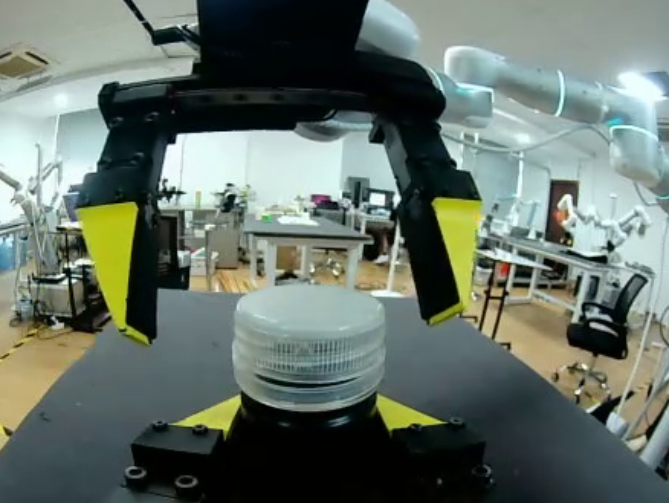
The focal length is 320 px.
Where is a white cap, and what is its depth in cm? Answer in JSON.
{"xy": [309, 341], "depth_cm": 6.9}
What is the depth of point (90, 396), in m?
0.288
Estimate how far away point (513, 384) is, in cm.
37.5
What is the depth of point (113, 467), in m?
0.205
